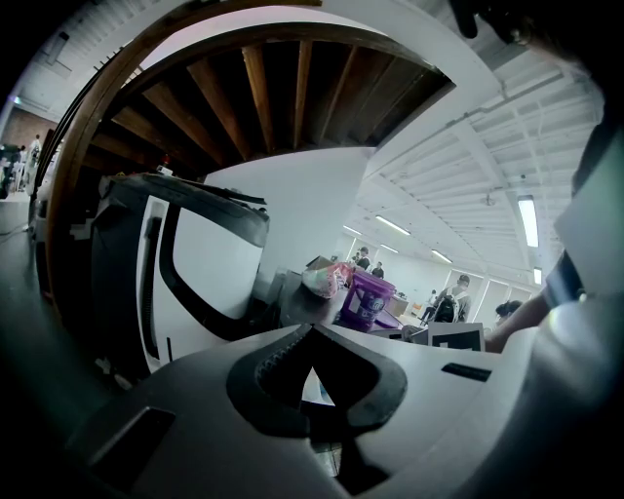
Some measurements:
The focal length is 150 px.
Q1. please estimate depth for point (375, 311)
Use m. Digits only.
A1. 0.5

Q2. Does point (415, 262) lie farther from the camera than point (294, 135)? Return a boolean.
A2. true

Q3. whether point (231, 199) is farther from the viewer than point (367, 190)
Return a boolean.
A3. false

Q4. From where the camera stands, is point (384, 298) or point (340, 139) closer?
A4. point (384, 298)

